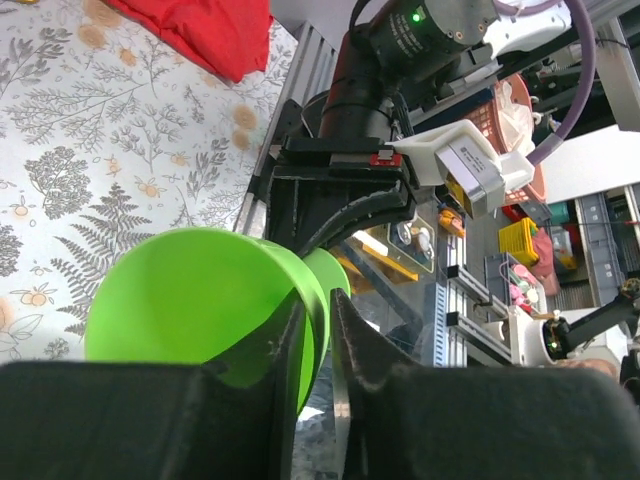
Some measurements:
| the spot at pixel [470, 109] z-depth | 86.3 centimetres |
| less depth (the spot at pixel [221, 270] vs the spot at pixel [383, 215]) | the spot at pixel [221, 270] |
| camera proximity the spot at pixel [616, 58] vs the spot at pixel [137, 340] | the spot at pixel [137, 340] |
| the spot at pixel [137, 340]–the spot at pixel [496, 149] distance | 85.6 centimetres |
